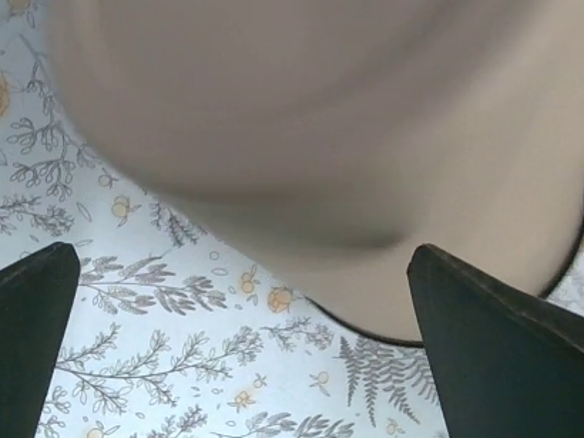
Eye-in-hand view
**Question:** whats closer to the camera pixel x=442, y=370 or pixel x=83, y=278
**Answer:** Pixel x=442, y=370.

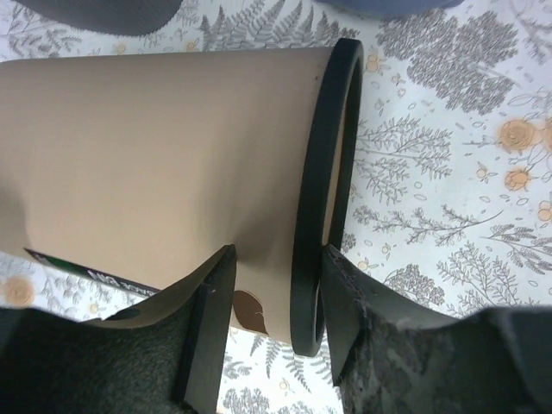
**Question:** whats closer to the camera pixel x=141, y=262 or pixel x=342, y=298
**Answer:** Pixel x=342, y=298.

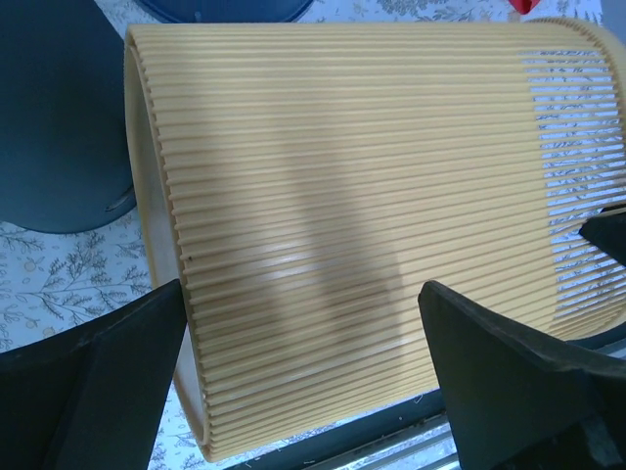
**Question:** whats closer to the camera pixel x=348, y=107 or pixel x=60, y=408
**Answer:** Pixel x=60, y=408.

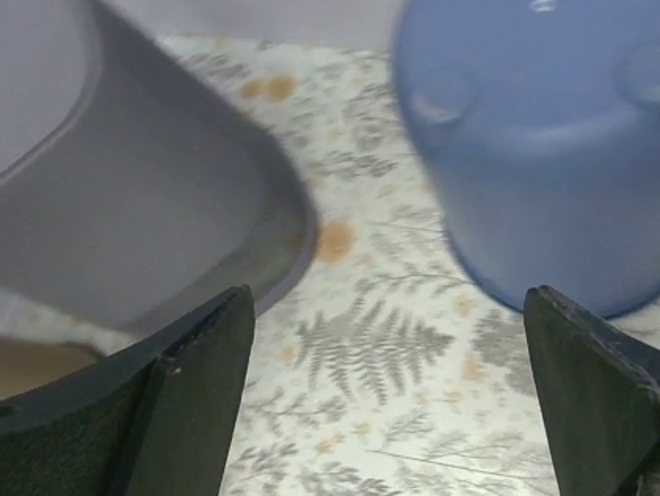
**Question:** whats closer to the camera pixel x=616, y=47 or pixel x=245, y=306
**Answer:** Pixel x=245, y=306.

